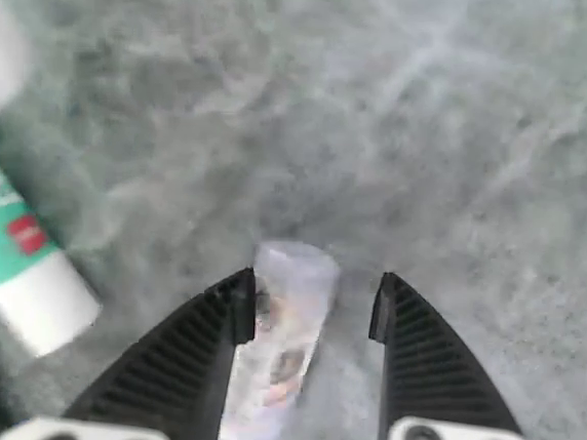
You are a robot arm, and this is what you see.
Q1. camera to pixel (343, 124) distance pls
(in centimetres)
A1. about 11.7 centimetres

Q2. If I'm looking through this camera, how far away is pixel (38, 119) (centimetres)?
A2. about 11.9 centimetres

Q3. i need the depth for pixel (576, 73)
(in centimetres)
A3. about 11.2 centimetres

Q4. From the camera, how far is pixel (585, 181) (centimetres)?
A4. about 12.0 centimetres

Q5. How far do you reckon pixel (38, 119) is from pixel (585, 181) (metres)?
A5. about 0.142 metres

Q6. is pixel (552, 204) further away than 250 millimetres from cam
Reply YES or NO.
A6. NO

